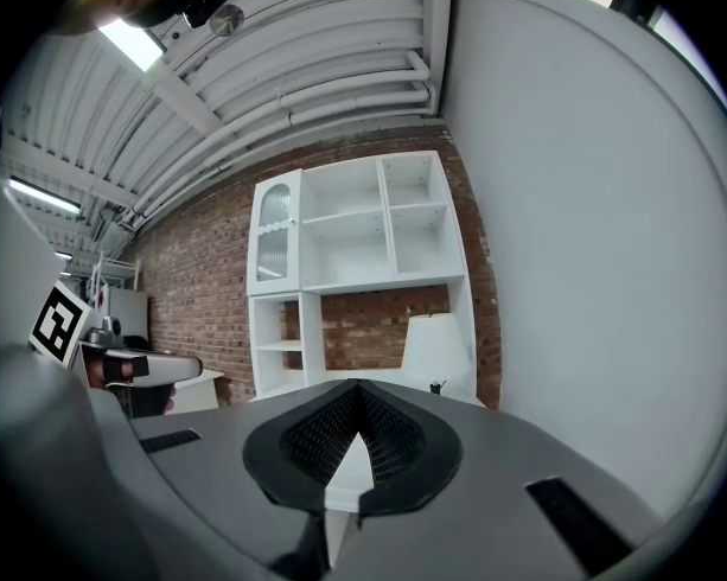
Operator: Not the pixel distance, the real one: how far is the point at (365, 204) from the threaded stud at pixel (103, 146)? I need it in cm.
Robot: I can't find the threaded stud in this picture.
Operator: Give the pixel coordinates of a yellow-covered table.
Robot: I don't see any yellow-covered table in this image.
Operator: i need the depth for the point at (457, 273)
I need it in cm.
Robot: I'd say 65.6 cm.
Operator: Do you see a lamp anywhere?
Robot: Yes.
